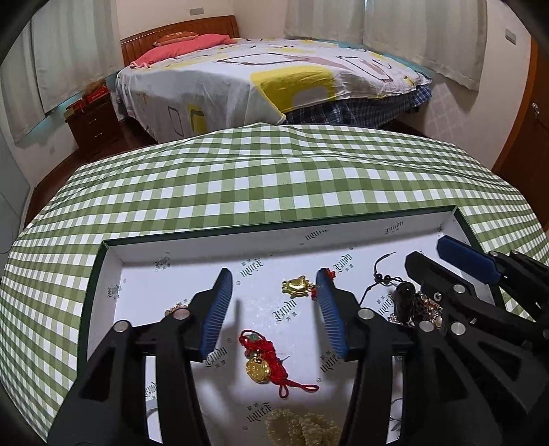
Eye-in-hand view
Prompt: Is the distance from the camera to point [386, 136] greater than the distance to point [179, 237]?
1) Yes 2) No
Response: 1) Yes

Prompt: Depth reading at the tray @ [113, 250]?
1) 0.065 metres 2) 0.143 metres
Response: 2) 0.143 metres

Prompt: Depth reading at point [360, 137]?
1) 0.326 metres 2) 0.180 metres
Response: 1) 0.326 metres

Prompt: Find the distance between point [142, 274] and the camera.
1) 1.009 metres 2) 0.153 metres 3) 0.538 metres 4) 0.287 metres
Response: 2) 0.153 metres

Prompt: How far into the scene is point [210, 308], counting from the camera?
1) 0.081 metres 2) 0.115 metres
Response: 1) 0.081 metres

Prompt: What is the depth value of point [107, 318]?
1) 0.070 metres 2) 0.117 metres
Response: 2) 0.117 metres

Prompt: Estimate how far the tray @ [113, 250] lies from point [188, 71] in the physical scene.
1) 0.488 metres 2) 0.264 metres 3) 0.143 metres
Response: 1) 0.488 metres

